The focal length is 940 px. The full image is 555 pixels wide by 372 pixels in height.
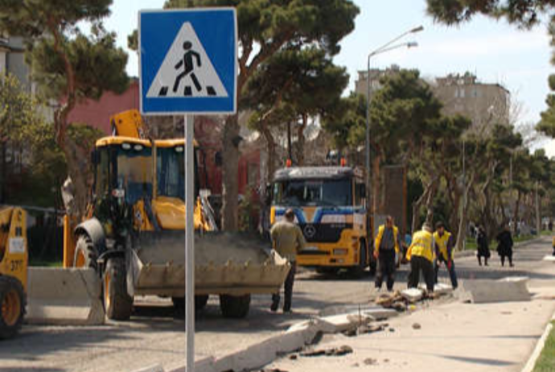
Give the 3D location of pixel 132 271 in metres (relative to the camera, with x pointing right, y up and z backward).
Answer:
(-2.08, -1.23, -13.53)

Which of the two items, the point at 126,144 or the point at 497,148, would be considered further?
the point at 497,148

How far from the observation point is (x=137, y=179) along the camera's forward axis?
1595 centimetres

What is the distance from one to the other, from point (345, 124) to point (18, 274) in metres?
35.2

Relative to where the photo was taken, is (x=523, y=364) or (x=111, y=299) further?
(x=111, y=299)

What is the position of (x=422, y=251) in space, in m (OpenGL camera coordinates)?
(3.01, -1.36, -19.58)

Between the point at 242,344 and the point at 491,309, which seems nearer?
the point at 242,344

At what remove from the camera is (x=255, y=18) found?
28469mm

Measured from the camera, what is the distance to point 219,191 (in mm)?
55375

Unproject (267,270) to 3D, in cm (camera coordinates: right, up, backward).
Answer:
(-15, -125, -1388)

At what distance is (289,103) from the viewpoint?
3416 cm

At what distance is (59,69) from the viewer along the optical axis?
25.3m

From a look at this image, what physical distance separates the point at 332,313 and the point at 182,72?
30.3 ft

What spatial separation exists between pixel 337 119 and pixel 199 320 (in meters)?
22.2

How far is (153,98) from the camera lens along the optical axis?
20.9 feet

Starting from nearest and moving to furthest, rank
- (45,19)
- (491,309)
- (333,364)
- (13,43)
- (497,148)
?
(333,364)
(491,309)
(45,19)
(13,43)
(497,148)

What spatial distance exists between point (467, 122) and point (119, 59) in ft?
110

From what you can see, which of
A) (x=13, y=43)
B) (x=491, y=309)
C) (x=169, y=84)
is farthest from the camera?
(x=13, y=43)

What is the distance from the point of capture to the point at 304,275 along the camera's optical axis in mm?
28844

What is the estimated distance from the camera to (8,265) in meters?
12.5

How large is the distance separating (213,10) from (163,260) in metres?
7.90

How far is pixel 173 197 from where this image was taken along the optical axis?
15.8 meters

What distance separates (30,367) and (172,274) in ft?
12.1
